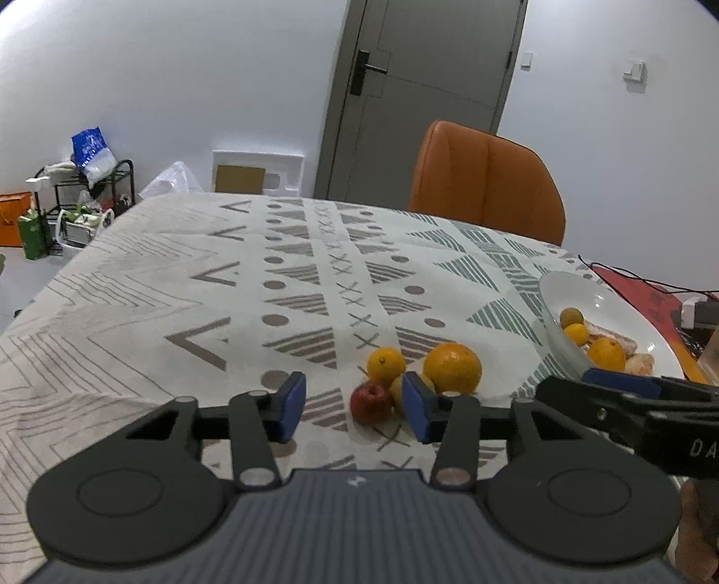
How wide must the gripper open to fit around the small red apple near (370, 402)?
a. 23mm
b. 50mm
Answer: a.
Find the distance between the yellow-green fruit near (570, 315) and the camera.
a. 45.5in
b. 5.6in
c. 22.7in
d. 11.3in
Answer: d.
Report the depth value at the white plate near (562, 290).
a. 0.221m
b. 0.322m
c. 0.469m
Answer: b.
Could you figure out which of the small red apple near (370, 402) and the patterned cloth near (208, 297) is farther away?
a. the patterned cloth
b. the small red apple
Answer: a.
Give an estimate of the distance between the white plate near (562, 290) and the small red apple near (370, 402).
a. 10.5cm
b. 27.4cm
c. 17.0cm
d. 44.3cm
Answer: b.
